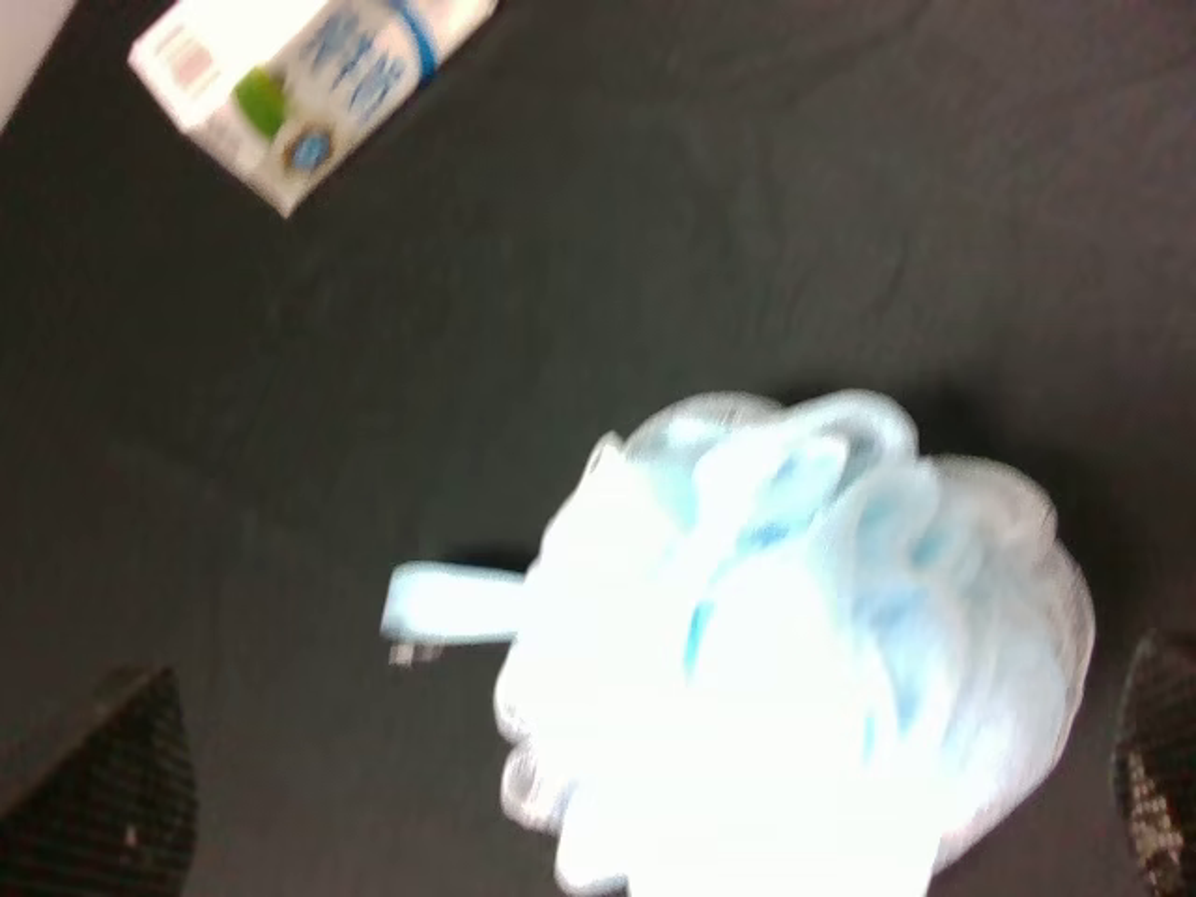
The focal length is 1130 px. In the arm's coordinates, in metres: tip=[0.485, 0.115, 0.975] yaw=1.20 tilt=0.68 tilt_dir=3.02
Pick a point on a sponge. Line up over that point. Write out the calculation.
Sponge: at (806, 636)
Going straight down, the gripper lands at: (743, 735)
Gap right in the picture ≈ 0.014 m
Gap up in the picture ≈ 0.021 m
Picture right, in the arm's axes = (cos(yaw), sin(yaw)) = (cos(1.20), sin(1.20)) = (0.362, 0.932)
Picture up, in the arm's axes = (-sin(yaw), cos(yaw)) = (-0.932, 0.362)
Move = gap right * picture right + gap up * picture up = 0.014 * (0.362, 0.932) + 0.021 * (-0.932, 0.362) = (-0.015, 0.021) m
New position = tip + move = (0.485, 0.115) + (-0.015, 0.021) = (0.470, 0.136) m
Length of the move = sqrt((-0.015)^2 + 0.021^2) = 0.026 m
Lined up before moving (within 0.02 m)? 0.026 >= 0.02, so no
